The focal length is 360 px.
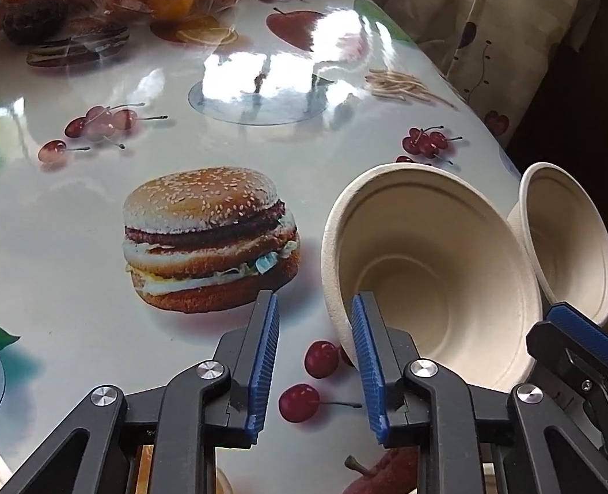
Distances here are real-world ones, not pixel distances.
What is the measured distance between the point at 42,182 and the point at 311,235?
162mm

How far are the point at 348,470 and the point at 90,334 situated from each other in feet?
0.45

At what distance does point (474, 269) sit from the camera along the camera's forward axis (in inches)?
7.68

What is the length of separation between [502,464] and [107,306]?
0.16m

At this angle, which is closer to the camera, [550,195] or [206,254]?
[206,254]

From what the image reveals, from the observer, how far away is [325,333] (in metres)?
0.18

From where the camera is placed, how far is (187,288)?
0.541 ft

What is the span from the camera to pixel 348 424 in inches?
6.26

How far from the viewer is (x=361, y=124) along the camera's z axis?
0.26m

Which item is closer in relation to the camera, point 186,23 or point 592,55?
point 186,23

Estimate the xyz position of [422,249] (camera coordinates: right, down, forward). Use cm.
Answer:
(7.0, 0.2, 20.1)

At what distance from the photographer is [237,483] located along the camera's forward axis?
13.1cm

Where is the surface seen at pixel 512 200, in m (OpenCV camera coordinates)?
(0.183, -0.037, 0.271)

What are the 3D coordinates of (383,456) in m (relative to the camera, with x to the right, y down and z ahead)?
(0.039, 0.108, 0.155)

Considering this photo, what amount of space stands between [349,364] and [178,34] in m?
0.28

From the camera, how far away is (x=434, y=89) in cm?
30.7

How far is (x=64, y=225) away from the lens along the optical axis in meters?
0.15

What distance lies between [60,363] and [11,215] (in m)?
0.09

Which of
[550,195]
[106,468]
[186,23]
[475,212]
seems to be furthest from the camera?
[186,23]

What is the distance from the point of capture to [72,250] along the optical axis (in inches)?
5.98

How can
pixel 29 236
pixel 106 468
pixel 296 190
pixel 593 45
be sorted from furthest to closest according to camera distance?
pixel 593 45
pixel 296 190
pixel 29 236
pixel 106 468

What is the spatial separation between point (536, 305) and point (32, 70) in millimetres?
376
